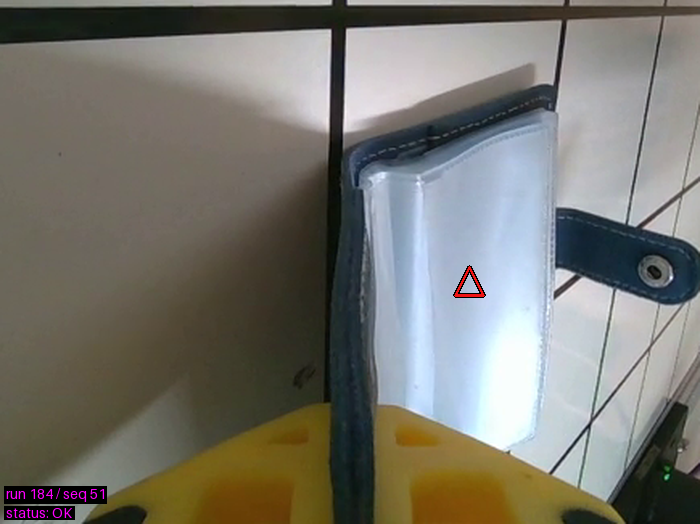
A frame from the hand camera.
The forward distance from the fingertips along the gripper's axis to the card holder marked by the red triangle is five centimetres.
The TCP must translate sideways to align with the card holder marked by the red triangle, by three centimetres to the right.
